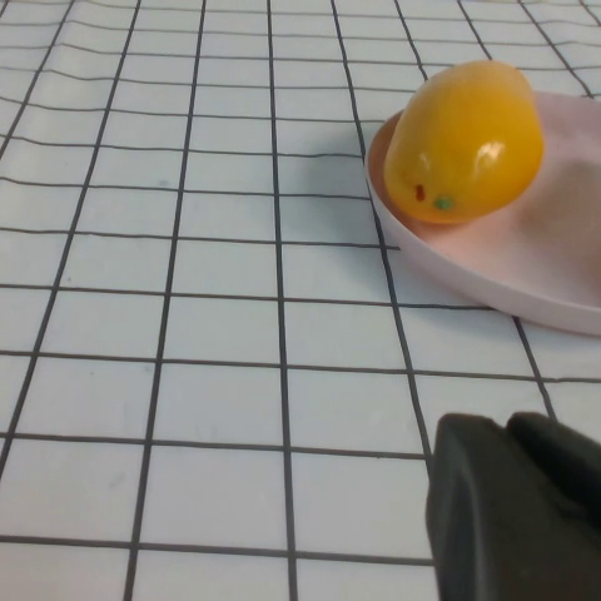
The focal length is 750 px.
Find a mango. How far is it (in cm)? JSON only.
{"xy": [463, 143], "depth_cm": 30.3}
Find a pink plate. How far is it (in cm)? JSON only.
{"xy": [547, 268], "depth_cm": 32.4}
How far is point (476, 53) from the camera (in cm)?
48.3
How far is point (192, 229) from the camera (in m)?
0.34
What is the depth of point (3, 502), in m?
0.24
